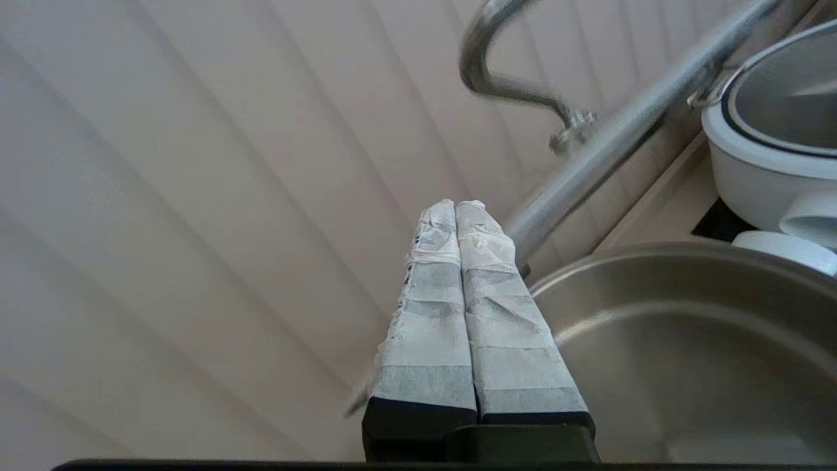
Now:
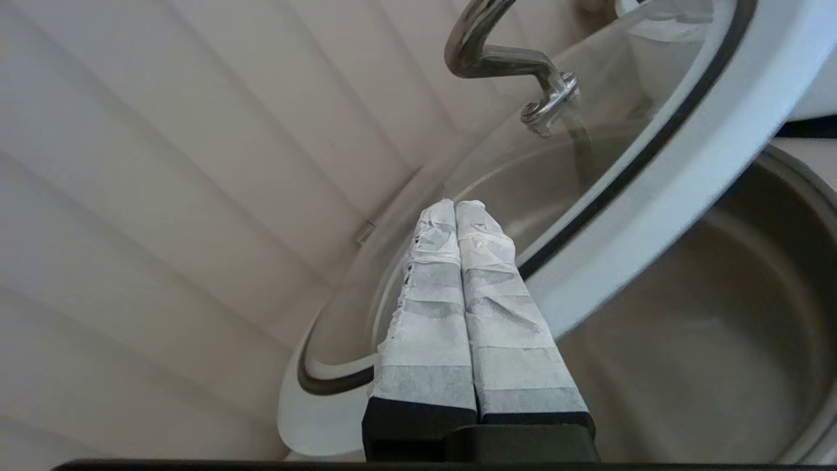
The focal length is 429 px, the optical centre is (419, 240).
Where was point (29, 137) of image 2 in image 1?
[198, 208]
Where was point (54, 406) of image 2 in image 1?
[165, 443]
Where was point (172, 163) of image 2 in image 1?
[300, 233]
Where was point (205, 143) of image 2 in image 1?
[329, 217]
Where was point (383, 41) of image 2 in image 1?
[486, 133]
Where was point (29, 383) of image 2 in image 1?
[151, 420]
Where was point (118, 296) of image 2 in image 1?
[233, 347]
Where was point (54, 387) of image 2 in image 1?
[168, 425]
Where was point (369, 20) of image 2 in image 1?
[478, 116]
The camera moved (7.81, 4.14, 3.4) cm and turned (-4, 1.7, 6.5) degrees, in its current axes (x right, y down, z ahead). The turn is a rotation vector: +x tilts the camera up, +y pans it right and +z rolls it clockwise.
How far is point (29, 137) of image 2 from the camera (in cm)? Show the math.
Match in image 1: (198, 208)
Lens distortion: small
Without the rotation = (198, 208) rotated by (4, -1.7, -6.5) degrees = (176, 204)
Shift in x = 176 - 29 = 147 px
Pixels from centre = 176 - 419 = -243 px
Depth = (focal length * move right - pixels from centre * move ahead) / shift = (429 * 7.81 - (-243) * 3.4) / 147 = (3350.49 - (-826.2)) / 147 = 4176.69 / 147 = 28.4 cm
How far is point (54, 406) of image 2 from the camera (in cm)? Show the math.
Match in image 1: (165, 443)
Lens distortion: small
Without the rotation = (165, 443) rotated by (4, -1.7, -6.5) degrees = (179, 438)
Shift in x = 179 - 54 = 125 px
Pixels from centre = 179 - 419 = -240 px
Depth = (focal length * move right - pixels from centre * move ahead) / shift = (429 * 7.81 - (-240) * 3.4) / 125 = (3350.49 - (-816)) / 125 = 4166.49 / 125 = 33.3 cm
